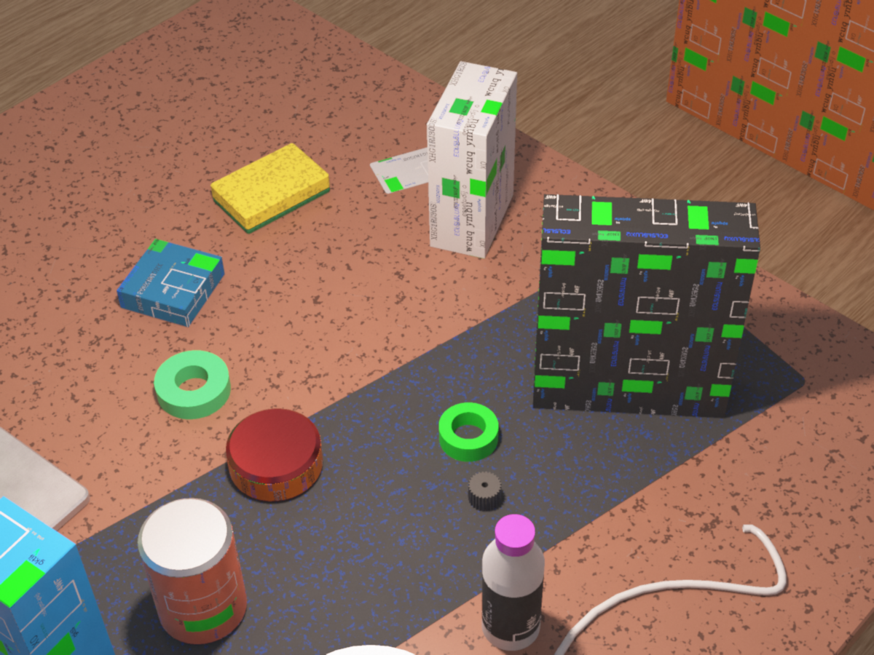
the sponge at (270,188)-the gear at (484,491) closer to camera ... gear
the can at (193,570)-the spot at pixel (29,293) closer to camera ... can at (193,570)
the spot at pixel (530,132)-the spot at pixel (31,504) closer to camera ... spot at pixel (31,504)
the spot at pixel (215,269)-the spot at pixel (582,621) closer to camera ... spot at pixel (582,621)
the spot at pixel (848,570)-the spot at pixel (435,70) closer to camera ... spot at pixel (848,570)
